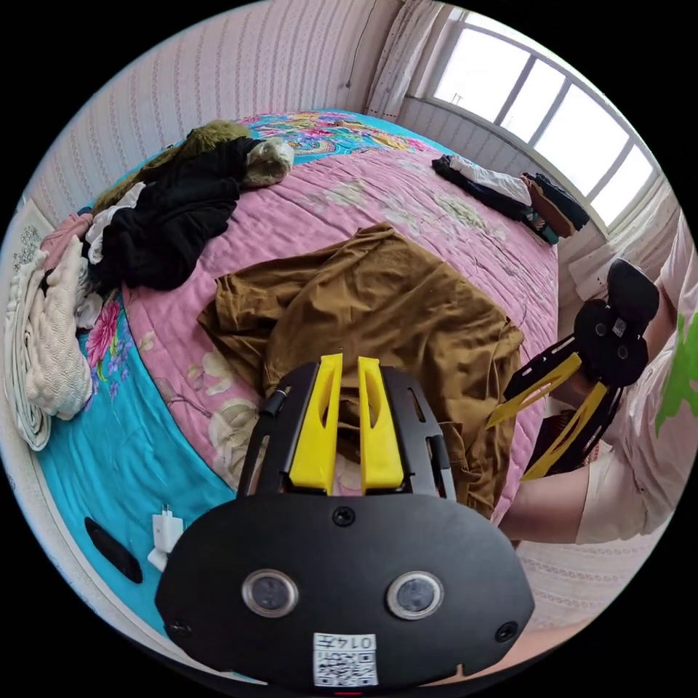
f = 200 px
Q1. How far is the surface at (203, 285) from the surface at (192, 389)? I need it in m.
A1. roughly 0.154 m

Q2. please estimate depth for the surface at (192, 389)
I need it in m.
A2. roughly 0.203 m

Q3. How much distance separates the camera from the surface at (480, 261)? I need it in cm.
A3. roughly 39.5 cm

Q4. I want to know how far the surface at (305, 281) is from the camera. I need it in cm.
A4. roughly 25.7 cm

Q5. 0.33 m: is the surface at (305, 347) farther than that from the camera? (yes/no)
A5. no

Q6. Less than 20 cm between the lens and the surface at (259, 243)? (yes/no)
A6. no

